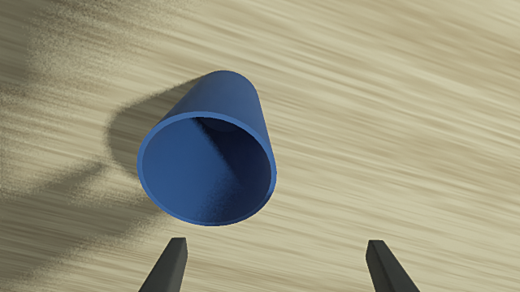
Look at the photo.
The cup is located 138 mm from the end effector's fingertips.
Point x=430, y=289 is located 338 mm from the end effector's fingertips.
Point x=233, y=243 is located 235 mm from the end effector's fingertips.
